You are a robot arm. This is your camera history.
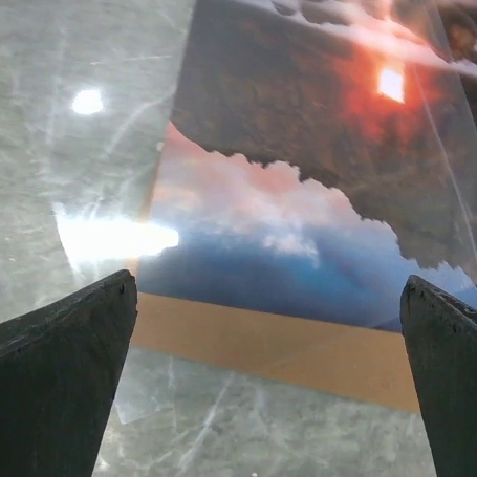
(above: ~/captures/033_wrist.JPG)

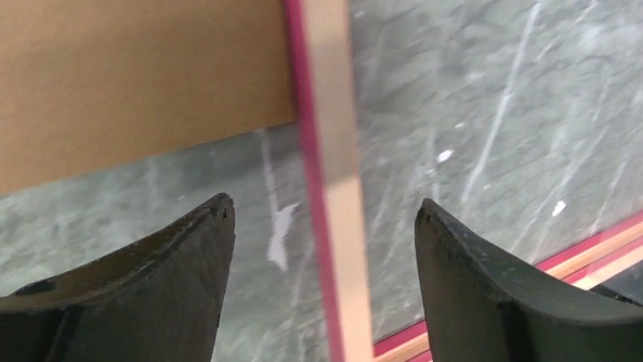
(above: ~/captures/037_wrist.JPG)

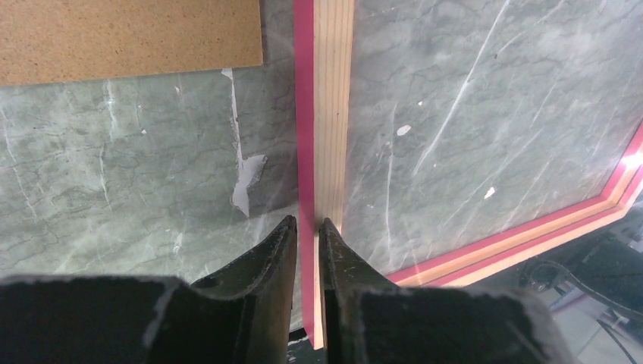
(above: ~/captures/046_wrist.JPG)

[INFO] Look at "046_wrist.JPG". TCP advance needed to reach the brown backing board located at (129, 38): 15mm
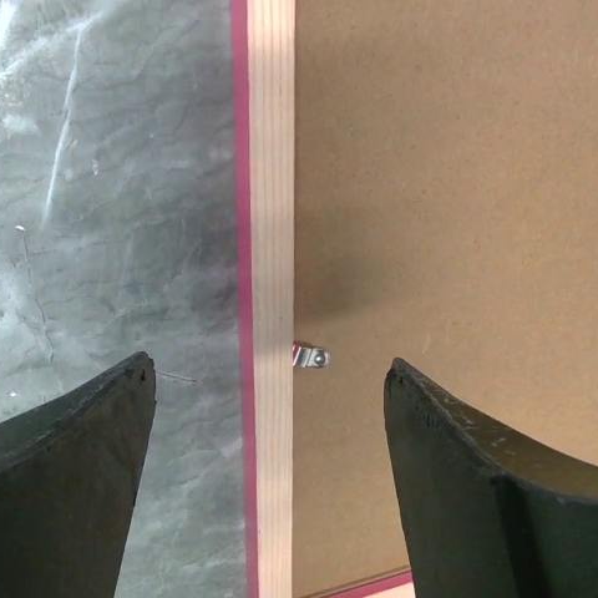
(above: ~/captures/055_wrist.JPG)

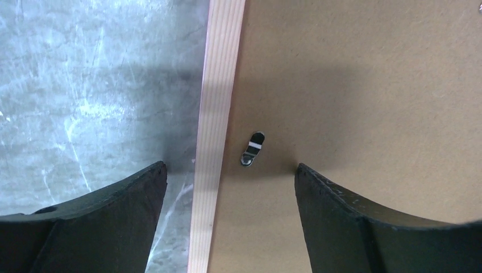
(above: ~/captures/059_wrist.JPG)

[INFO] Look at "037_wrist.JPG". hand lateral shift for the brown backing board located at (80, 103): left 72mm
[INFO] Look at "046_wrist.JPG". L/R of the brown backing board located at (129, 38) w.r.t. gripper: left
